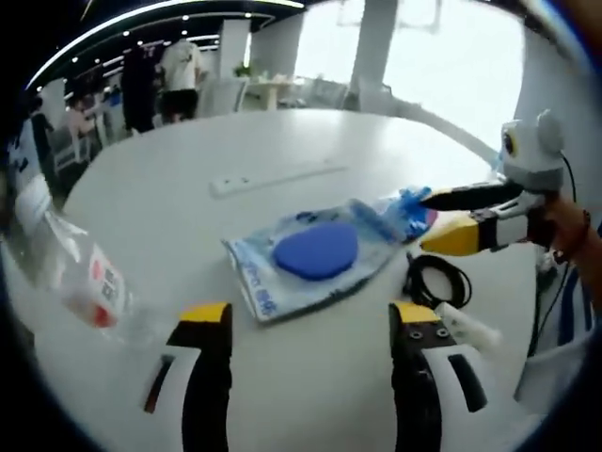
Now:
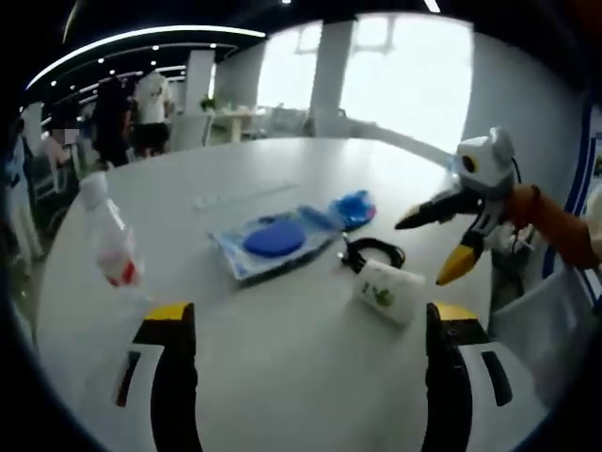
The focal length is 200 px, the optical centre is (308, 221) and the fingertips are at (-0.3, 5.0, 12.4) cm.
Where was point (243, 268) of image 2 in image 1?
[269, 301]
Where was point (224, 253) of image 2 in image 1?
[243, 273]
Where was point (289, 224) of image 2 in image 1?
[338, 226]
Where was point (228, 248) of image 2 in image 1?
[248, 264]
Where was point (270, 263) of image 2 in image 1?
[309, 292]
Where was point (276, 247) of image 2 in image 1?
[319, 263]
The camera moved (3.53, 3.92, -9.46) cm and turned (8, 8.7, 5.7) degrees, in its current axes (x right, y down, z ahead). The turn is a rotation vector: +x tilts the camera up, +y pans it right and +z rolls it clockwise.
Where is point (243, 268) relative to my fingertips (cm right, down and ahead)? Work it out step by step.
Match in image 1: (269, 301)
Lens distortion: small
With the camera's turn undone = (269, 301) rotated by (-8, -8.7, -5.7) degrees = (243, 345)
Disparity in y = 345 − 268 = 77 px
Pixels from centre = 345 − 221 = 124 px
Depth = (focal length × move down − pixels from centre × move ahead) / disparity = (200 × 3.92 − 124 × (-9.46)) / 77 = (784 − (-1173.04)) / 77 = 1957.04 / 77 = 25.4 cm
Right of the camera ≈ -8.8 cm
Down from the camera ≈ 6.3 cm
From the fingertips = (right, down, depth) − fingertips = (-8.8, 6.3, 25.4) − (-0.3, 5.0, 12.4) = (-8.5, 1.3, 13.0) cm
Between the fingers? no
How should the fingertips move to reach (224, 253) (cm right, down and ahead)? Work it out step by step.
Match in image 1: (243, 273)
Lens distortion: small
With the camera's turn undone = (243, 273) rotated by (-8, -8.7, -5.7) degrees = (211, 317)
Disparity in y = 317 − 253 = 64 px
Pixels from centre = 317 − 221 = 96 px
Depth = (focal length × move down − pixels from centre × move ahead) / disparity = (200 × 3.92 − 96 × (-9.46)) / 64 = (784 − (-908.16)) / 64 = 1692.16 / 64 = 26.4 cm
Right of the camera ≈ -12.0 cm
Down from the camera ≈ 4.5 cm
From the fingertips = (right, down, depth) − fingertips = (-12.0, 4.5, 26.4) − (-0.3, 5.0, 12.4) = (-11.7, -0.5, 14.0) cm
Between the fingers? no
